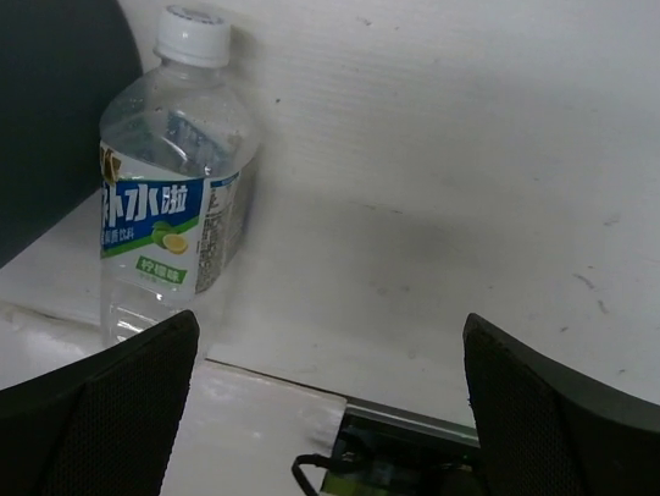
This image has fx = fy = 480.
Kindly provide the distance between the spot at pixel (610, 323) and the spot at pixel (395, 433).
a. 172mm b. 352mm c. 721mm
a. 172mm
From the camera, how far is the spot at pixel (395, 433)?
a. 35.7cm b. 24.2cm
a. 35.7cm
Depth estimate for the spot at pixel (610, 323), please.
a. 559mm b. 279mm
b. 279mm
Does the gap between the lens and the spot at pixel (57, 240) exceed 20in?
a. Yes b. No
b. No
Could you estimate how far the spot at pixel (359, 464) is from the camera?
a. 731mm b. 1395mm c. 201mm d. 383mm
d. 383mm
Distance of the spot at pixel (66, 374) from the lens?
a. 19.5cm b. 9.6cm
b. 9.6cm
